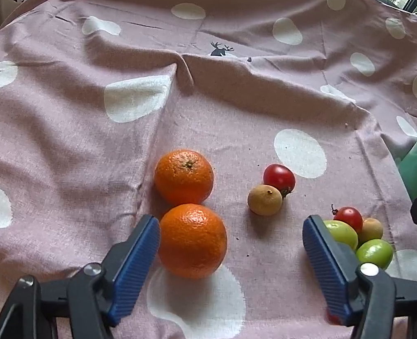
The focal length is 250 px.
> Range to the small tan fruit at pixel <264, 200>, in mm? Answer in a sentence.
The small tan fruit at pixel <264, 200> sits 190 mm from the camera.
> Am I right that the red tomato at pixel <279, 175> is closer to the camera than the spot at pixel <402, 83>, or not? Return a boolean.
True
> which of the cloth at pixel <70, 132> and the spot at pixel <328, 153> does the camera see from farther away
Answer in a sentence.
Between the cloth at pixel <70, 132> and the spot at pixel <328, 153>, the greater distance from the camera belongs to the spot at pixel <328, 153>.
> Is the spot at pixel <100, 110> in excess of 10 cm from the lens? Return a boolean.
True
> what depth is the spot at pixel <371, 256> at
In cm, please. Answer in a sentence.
The spot at pixel <371, 256> appears at a camera distance of 16.8 cm.
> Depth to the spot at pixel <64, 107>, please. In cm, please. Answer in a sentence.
In camera coordinates, the spot at pixel <64, 107> has a depth of 21.0 cm.
